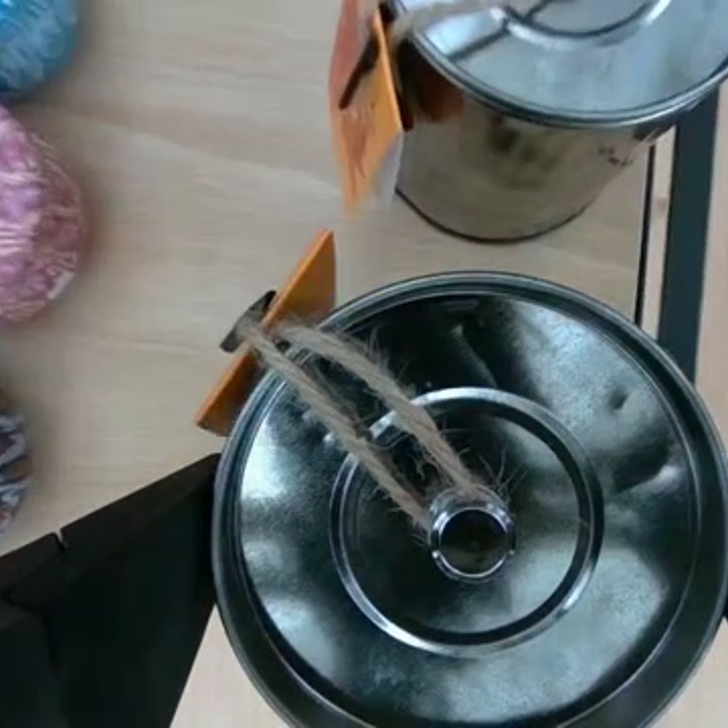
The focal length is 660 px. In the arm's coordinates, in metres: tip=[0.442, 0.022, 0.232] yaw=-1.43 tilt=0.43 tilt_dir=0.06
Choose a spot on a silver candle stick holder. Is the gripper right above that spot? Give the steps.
Silver candle stick holder: at (478, 504)
Where the gripper would land: (460, 485)
Offset right in the image: about 0.000 m
Offset up in the image: about -0.001 m
Image right, in the arm's axes = (cos(yaw), sin(yaw)) = (cos(-1.43), sin(-1.43)) = (0.140, -0.990)
Image up, in the arm's axes = (-sin(yaw), cos(yaw)) = (0.990, 0.140)
Move = offset right * image right + offset up * image up = 0.000 * (0.140, -0.990) + (-0.001) * (0.990, 0.140) = (-0.001, 0.000) m
New position = tip + move = (0.442, 0.022) + (-0.001, 0.000) = (0.441, 0.022) m
Distance to move = sqrt((-0.001)^2 + 0.000^2) = 0.001 m
Lined up (within 0.02 m)? 0.001 < 0.02, so yes
